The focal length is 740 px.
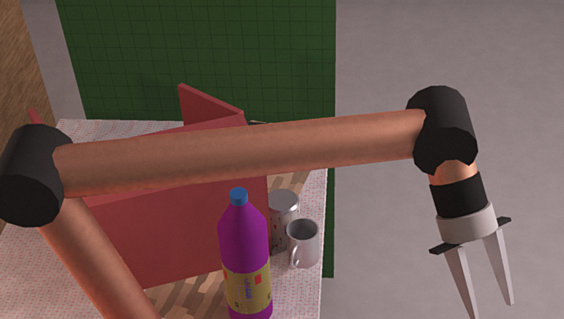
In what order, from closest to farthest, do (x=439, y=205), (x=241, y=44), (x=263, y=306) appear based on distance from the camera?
(x=439, y=205)
(x=263, y=306)
(x=241, y=44)

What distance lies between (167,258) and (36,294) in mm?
286

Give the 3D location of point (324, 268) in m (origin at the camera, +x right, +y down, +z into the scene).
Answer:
(0.145, 0.375, 2.532)

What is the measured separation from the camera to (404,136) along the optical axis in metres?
1.000

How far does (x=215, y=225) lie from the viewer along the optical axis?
1449mm

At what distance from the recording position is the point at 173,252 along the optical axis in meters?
1.460

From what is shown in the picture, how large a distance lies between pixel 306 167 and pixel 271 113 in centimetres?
114.1

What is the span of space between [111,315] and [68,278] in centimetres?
52.1

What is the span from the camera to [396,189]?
9.471 ft

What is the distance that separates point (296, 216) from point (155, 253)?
0.296 m

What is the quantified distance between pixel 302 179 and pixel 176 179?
0.816 m

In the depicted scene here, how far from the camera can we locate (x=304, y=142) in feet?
3.178

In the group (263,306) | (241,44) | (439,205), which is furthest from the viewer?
(241,44)

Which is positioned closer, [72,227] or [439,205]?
[72,227]

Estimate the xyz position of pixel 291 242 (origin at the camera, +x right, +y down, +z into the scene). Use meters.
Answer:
(0.019, 0.168, 1.490)

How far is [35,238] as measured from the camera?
162.3 centimetres

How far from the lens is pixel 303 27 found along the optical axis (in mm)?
1926

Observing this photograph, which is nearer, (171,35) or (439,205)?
(439,205)

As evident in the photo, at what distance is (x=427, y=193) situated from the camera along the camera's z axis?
2.865 m

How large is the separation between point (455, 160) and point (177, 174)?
1.253 feet

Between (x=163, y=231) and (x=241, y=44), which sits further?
(x=241, y=44)

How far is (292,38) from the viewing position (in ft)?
6.401

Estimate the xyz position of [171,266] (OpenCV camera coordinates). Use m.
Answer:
(-0.222, 0.215, 1.483)
